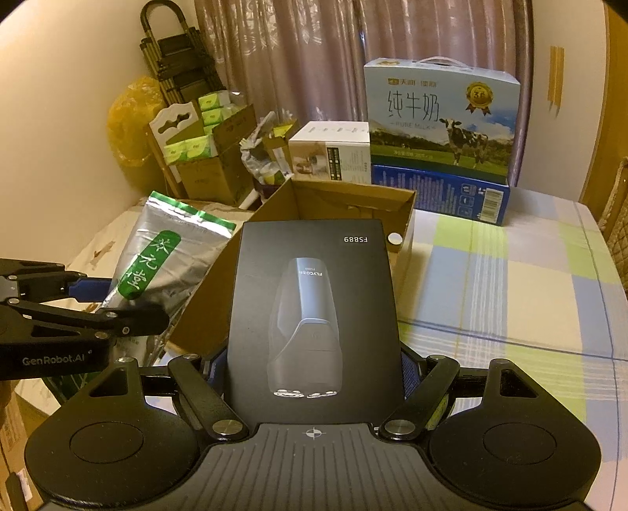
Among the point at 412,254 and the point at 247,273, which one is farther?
the point at 412,254

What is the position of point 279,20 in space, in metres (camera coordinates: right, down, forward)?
(-0.186, -1.377, 1.162)

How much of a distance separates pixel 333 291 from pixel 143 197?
1.766 metres

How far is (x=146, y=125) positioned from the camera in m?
1.125

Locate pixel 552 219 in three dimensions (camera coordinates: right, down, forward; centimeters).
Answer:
(54.3, -12.0, 49.3)

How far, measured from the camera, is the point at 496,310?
1.251 feet

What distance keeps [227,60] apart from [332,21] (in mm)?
763

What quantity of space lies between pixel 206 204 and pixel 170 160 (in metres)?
0.267

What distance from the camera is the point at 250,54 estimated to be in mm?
1391

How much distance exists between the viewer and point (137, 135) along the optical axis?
116.2cm

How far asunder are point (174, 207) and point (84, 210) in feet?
5.011

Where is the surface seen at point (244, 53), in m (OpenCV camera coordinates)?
(-0.422, -1.339, 1.401)

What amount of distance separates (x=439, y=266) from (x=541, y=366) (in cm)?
23.8

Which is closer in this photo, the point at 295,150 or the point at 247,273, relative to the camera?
the point at 247,273

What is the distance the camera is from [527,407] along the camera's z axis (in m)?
0.054

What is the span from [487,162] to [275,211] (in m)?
0.386

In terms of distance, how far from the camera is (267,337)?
112 millimetres

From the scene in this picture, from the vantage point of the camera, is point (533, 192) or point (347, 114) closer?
point (533, 192)

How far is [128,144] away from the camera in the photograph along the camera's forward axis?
1183 mm

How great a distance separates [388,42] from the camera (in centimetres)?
108.4

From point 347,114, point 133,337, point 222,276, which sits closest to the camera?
point 133,337

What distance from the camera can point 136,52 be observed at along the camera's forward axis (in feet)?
3.581

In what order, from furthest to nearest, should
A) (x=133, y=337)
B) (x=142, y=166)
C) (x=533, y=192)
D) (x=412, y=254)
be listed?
(x=142, y=166) > (x=533, y=192) > (x=412, y=254) > (x=133, y=337)
